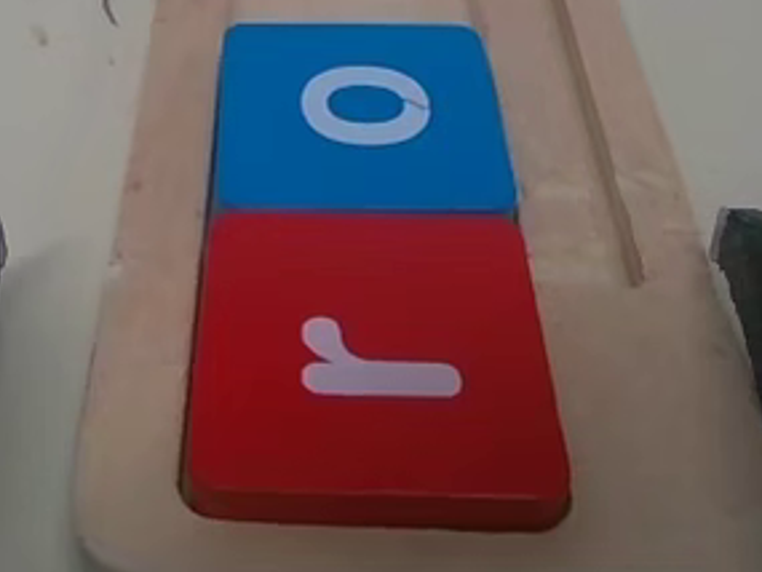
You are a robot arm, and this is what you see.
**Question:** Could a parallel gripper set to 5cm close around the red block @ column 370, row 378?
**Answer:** Yep.

